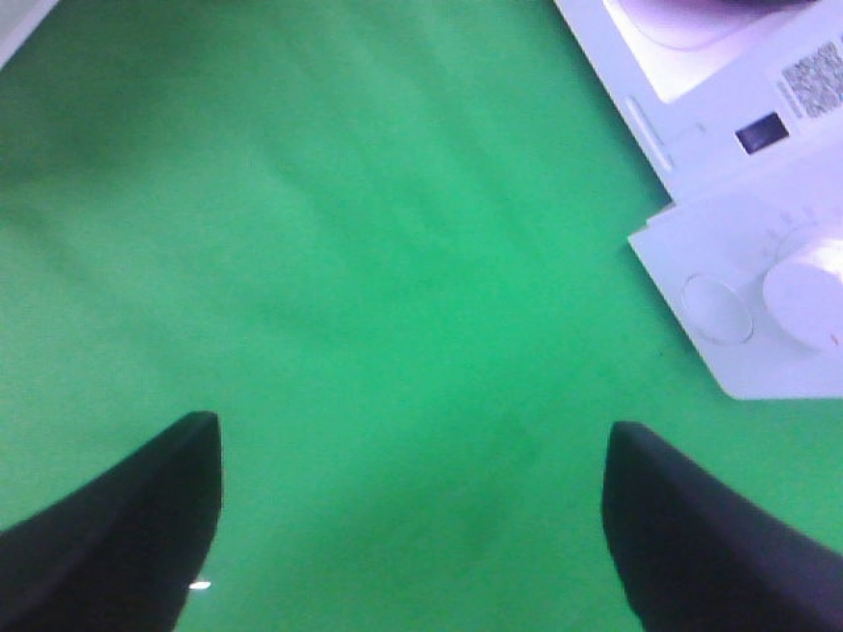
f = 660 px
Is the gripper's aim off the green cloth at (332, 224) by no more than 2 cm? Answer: no
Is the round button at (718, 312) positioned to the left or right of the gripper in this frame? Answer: right
